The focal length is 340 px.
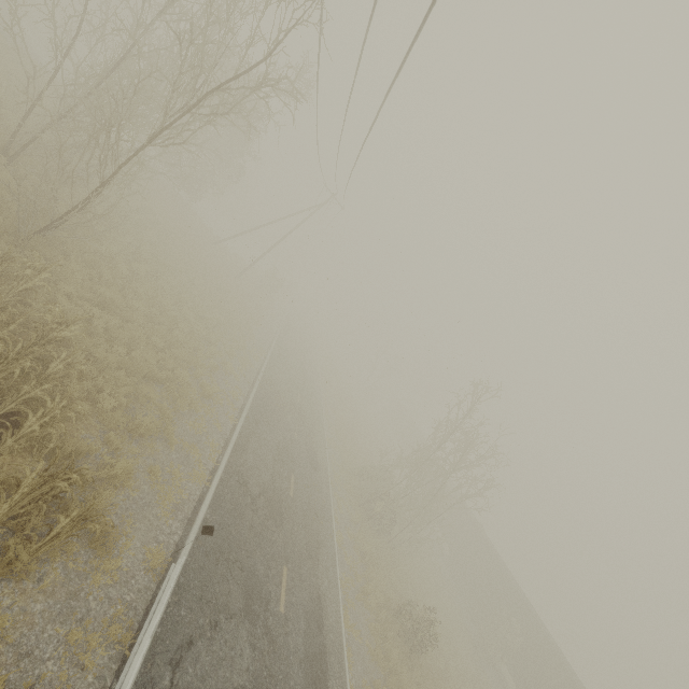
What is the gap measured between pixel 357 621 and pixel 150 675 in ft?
33.8

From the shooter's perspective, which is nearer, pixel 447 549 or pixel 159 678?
pixel 159 678

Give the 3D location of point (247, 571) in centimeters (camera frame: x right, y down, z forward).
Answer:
(-278, 646, 982)

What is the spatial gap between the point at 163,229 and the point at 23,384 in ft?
57.9

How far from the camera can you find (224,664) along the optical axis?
7.48m

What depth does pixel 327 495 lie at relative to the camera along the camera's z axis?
18969 millimetres

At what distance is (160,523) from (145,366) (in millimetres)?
5012

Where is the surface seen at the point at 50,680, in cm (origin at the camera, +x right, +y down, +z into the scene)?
(-438, 500, 512)

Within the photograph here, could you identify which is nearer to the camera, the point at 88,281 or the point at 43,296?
the point at 43,296

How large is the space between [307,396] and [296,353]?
7719 mm

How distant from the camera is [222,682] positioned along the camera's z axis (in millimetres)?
7203

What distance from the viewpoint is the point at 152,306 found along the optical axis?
1522 centimetres

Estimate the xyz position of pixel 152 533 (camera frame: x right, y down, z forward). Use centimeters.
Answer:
(-458, 450, 821)

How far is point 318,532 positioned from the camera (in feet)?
49.8

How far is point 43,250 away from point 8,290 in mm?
3191

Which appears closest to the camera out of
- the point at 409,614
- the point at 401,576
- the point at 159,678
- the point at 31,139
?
the point at 159,678

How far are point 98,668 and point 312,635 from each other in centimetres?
679

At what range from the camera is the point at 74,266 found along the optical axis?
37.1ft

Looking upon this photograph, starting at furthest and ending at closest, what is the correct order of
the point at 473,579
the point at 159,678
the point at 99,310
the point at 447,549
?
the point at 447,549 → the point at 473,579 → the point at 99,310 → the point at 159,678

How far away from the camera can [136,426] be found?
9625 millimetres

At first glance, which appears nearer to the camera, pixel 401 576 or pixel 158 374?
pixel 158 374

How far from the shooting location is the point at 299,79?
17.8m
